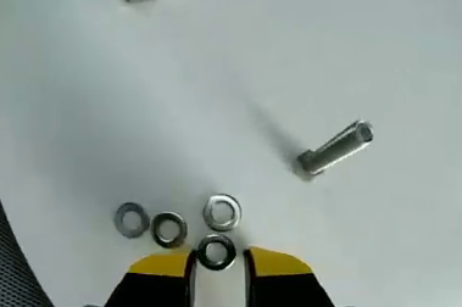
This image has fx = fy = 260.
Can I get the width of the small metal washer at (x=217, y=200)? Use cm. Leave out the unit. Answer: 1.9
Compute the depth of the small metal washer at (x=217, y=200) in camera coordinates. Use cm. Leave out the unit. Answer: 12.8
